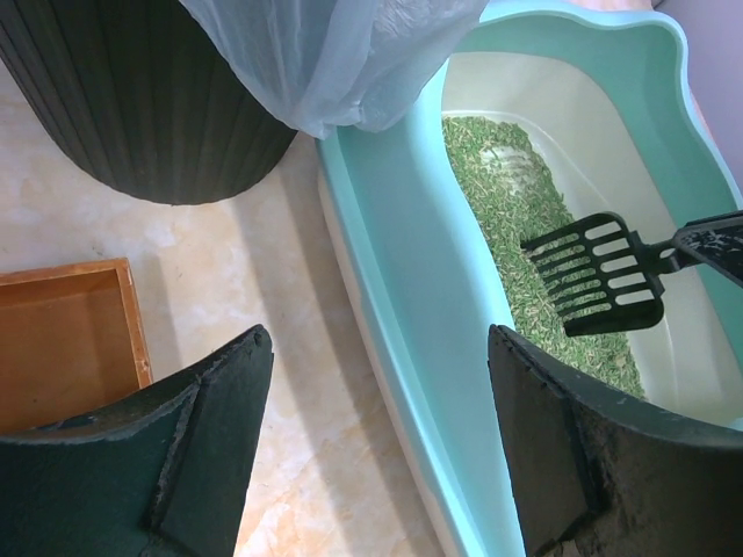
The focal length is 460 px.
The gap from the gripper tips to the wooden tray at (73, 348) is around 23 centimetres.
Horizontally, the green litter is offset from the gripper to the right.
To line the gripper up with the black slotted scoop, it needs to move 18 centimetres to the right.
Ignoring sideways offset, the green litter is ahead of the fingertips along the tool axis by 30 centimetres.
